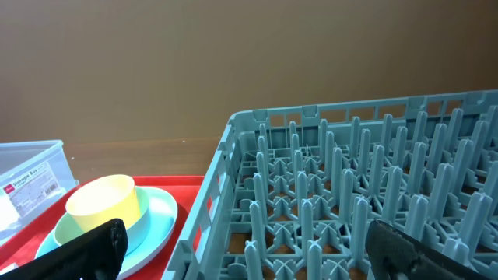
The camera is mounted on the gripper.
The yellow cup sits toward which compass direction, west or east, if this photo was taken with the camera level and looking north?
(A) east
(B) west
B
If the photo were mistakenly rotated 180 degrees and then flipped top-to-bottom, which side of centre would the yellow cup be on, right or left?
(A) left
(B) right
B
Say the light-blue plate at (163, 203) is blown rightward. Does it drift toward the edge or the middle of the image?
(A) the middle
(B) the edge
A
